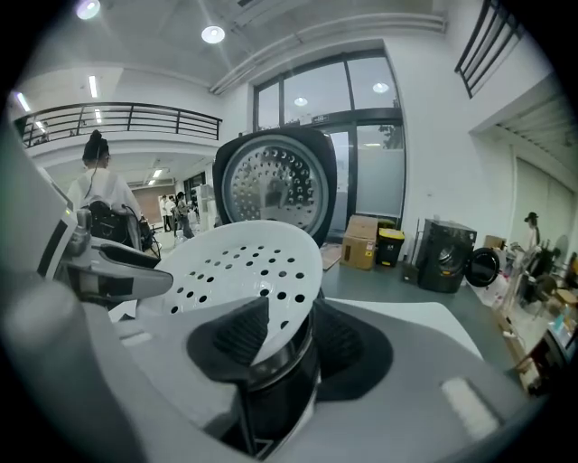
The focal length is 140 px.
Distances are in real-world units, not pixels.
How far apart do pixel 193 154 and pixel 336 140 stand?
3.631 m

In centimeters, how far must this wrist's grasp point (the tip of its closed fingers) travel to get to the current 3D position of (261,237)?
14.3

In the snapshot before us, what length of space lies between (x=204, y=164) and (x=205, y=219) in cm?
212.9

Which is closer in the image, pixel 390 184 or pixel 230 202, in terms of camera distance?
pixel 230 202

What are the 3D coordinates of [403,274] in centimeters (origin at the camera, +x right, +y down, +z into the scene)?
(167.5, 62.3, 165.7)

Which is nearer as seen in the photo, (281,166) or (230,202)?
(281,166)

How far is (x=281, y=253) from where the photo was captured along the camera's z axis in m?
0.162

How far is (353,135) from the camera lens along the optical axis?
2.166 meters

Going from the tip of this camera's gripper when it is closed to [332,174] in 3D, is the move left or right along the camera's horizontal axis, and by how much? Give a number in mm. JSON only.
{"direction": "right", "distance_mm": 74}

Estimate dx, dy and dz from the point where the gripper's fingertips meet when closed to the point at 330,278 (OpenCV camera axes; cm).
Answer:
(54.1, 56.8, 167.4)

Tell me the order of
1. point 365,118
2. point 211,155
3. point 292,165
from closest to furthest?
point 292,165
point 365,118
point 211,155

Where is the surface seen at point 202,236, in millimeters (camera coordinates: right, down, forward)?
(-159, 7, 221)

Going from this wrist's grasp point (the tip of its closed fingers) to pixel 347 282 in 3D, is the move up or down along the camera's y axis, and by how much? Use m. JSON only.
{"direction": "down", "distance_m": 0.602}

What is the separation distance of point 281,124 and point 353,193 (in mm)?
2418

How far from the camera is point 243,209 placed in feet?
0.962

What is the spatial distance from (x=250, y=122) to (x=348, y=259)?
418.6 centimetres

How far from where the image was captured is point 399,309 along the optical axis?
1.176 ft

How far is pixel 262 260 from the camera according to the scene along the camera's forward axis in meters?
0.168

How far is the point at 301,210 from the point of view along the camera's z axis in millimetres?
255

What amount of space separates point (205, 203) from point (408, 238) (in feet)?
18.003

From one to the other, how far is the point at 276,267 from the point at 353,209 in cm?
278.7

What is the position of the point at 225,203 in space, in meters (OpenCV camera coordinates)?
(-0.150, -0.066, 0.291)

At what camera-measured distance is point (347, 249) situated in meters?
1.972

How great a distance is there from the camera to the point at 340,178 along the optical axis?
254.5 cm

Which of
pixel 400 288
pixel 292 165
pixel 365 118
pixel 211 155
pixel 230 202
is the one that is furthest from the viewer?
pixel 211 155

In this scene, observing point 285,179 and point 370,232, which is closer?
point 285,179

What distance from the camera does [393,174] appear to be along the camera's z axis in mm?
2031
